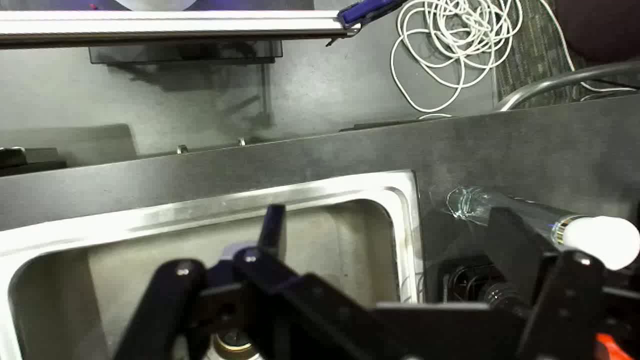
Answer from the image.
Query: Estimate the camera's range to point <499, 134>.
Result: 542 millimetres
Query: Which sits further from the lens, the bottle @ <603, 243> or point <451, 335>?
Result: the bottle @ <603, 243>
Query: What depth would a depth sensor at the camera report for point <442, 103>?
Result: 1478 millimetres
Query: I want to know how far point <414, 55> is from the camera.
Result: 1415 millimetres
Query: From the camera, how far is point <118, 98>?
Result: 1200 millimetres
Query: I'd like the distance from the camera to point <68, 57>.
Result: 1145 millimetres
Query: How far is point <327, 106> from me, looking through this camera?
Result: 1356 millimetres
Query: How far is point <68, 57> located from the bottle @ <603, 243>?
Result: 1394 millimetres
